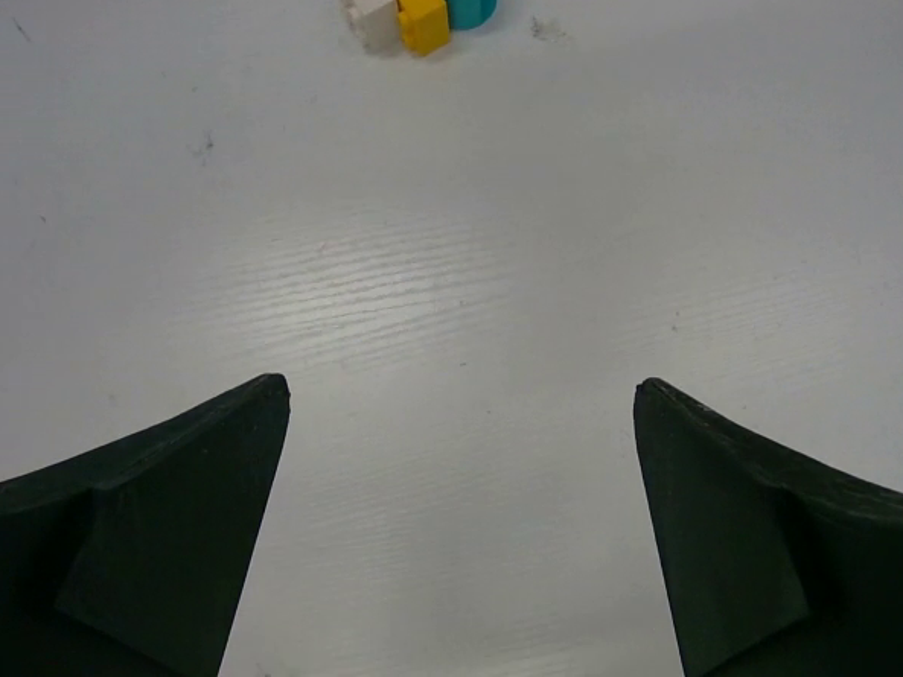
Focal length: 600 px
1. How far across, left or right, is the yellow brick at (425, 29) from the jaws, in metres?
Left: 0.023 m.
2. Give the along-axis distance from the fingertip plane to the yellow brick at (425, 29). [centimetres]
22.8 cm.
